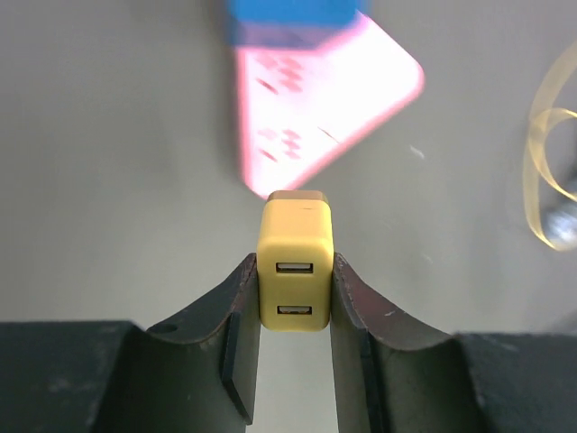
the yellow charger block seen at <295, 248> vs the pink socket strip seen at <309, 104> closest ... yellow charger block
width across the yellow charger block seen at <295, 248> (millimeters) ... 25
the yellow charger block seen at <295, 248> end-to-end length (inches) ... 2.1
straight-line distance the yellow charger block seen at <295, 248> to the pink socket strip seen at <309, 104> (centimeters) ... 13.1
